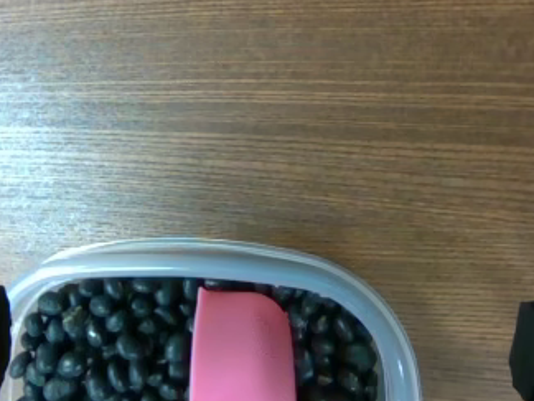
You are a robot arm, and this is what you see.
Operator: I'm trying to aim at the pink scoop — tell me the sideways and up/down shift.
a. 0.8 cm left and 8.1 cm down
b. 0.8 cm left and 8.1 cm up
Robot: a
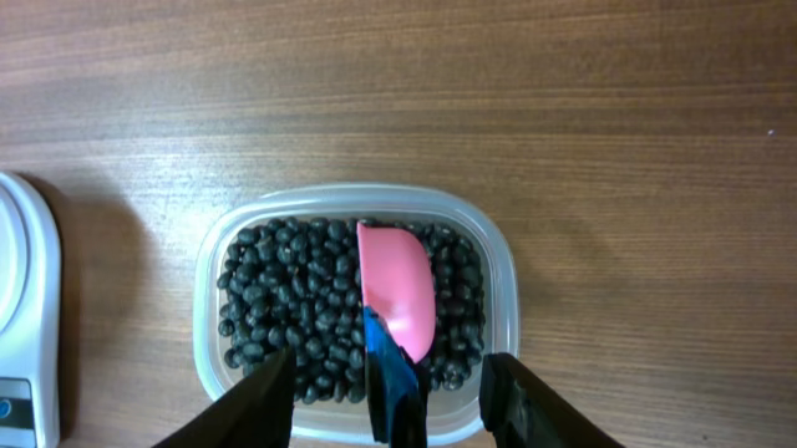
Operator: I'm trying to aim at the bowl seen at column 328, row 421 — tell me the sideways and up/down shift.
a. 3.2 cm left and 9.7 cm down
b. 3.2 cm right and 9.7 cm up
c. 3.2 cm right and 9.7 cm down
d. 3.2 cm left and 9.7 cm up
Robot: a
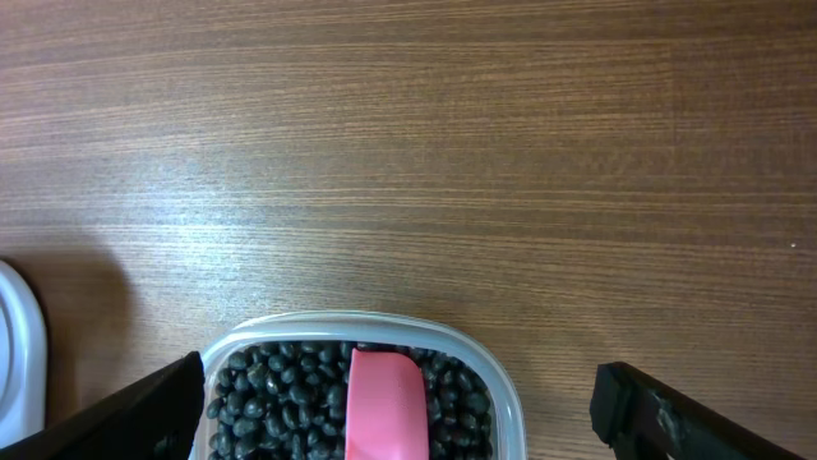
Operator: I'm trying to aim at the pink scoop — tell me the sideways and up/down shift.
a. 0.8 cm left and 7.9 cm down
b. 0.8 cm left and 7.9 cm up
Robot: a
